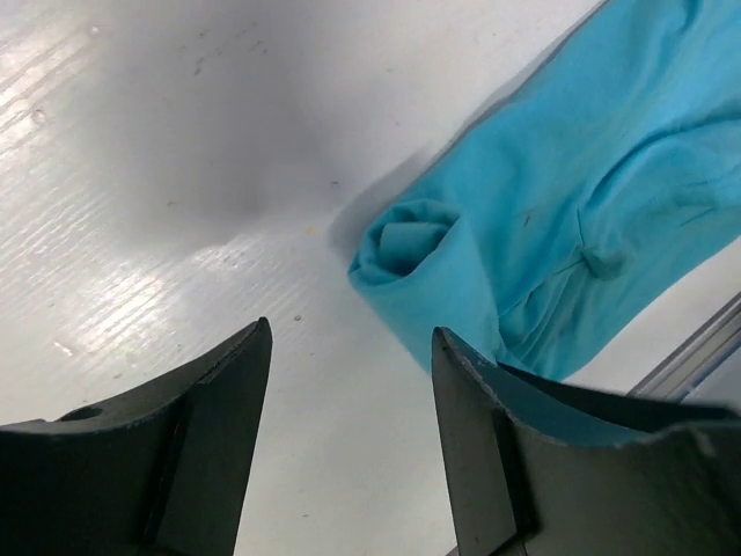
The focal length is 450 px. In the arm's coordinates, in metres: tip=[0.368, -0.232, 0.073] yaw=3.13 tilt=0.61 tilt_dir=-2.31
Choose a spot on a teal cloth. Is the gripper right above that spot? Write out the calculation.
Teal cloth: pixel (595, 190)
Where the gripper would land: (299, 268)
Offset right in the picture ≈ 0.167 m
Offset up in the picture ≈ 0.019 m
Picture right, in the arm's axes = (cos(yaw), sin(yaw)) = (cos(3.13), sin(3.13)) = (-1.000, 0.012)
Picture up, in the arm's axes = (-sin(yaw), cos(yaw)) = (-0.012, -1.000)
Move = offset right * picture right + offset up * picture up = 0.167 * (-1.000, 0.012) + 0.019 * (-0.012, -1.000) = (-0.167, -0.017) m
Goal = tip + move = (0.368, -0.232) + (-0.167, -0.017) = (0.201, -0.249) m
Length of the move = sqrt((-0.167)^2 + (-0.017)^2) = 0.168 m
Lined up (within 0.02 m)? 0.168 >= 0.02, so no
